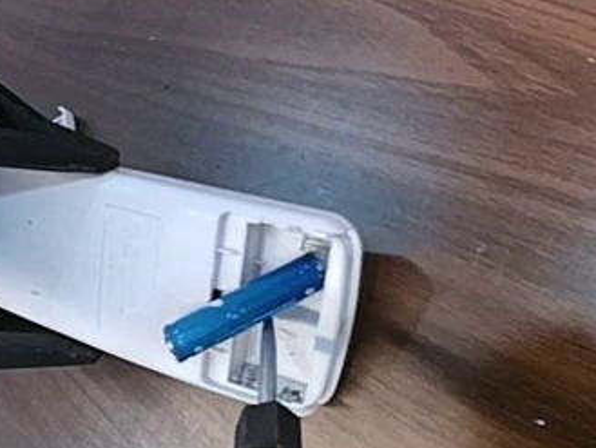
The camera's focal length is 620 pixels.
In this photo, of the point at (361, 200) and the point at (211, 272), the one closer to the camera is the point at (211, 272).
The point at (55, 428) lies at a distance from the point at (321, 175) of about 6 inches.
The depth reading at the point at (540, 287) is 6 inches.
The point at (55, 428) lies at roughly 8 inches from the camera.
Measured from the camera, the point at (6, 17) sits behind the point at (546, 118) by 6 inches.
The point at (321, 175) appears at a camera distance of 7 inches.
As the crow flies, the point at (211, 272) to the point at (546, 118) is 4 inches.
